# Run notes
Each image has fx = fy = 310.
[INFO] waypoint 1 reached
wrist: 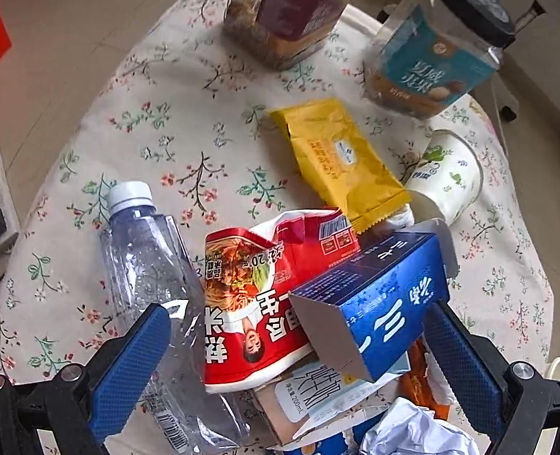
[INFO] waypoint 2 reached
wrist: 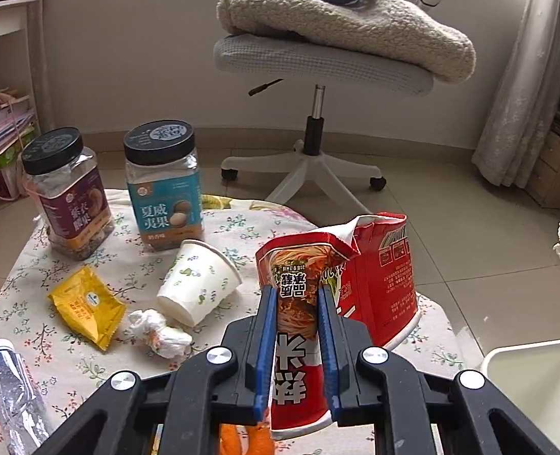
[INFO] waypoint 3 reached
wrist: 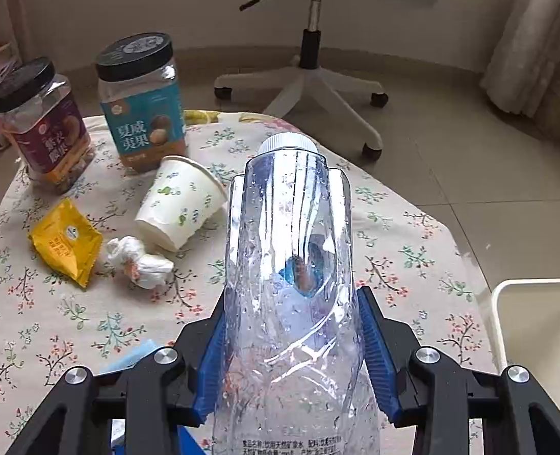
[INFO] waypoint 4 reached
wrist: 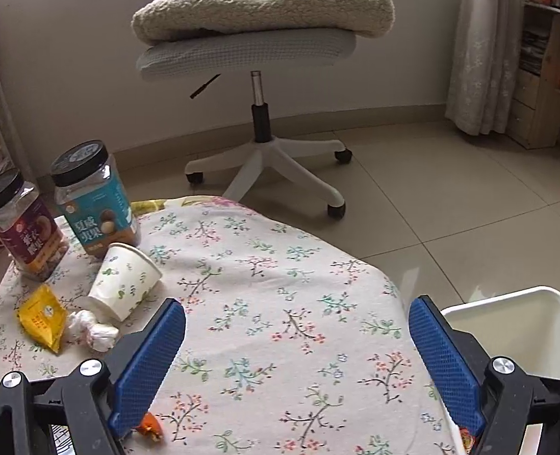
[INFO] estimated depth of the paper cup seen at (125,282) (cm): 34.0
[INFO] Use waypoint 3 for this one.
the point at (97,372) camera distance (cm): 23.5
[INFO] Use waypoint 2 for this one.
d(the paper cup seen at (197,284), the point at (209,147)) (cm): 106.5
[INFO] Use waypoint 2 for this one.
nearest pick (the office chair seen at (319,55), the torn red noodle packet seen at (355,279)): torn red noodle packet
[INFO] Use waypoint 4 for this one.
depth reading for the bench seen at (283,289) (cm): 37.2
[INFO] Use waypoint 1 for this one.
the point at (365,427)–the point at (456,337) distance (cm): 17.4
